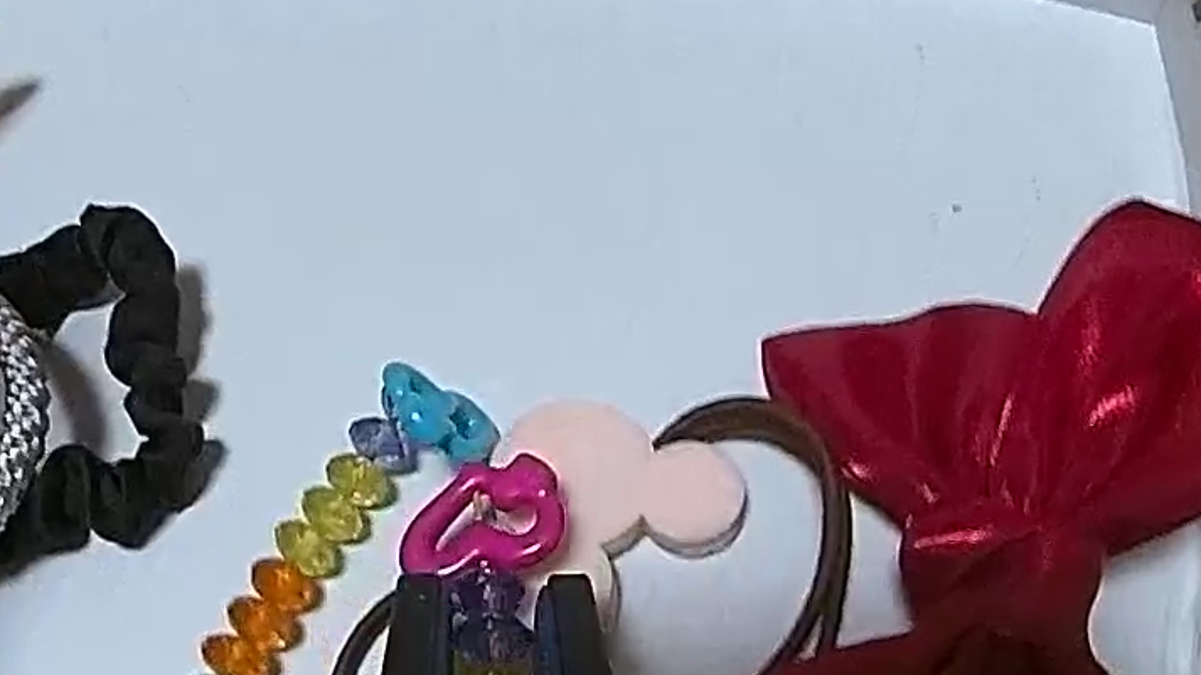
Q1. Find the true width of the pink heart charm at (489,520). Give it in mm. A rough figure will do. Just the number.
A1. 15

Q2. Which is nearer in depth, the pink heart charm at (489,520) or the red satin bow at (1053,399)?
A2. red satin bow

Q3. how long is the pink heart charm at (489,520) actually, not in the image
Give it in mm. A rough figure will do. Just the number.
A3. 21

